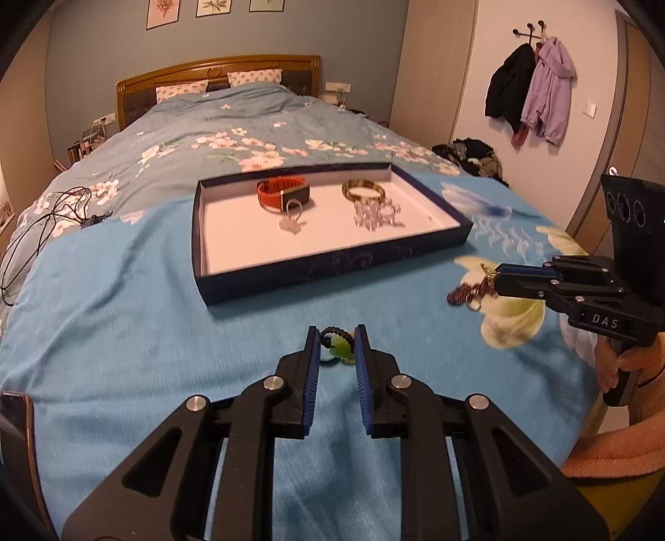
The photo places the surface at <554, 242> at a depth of 13.6 in.
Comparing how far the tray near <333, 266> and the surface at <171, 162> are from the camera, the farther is the surface at <171, 162>.
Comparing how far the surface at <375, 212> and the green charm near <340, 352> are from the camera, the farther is the surface at <375, 212>.
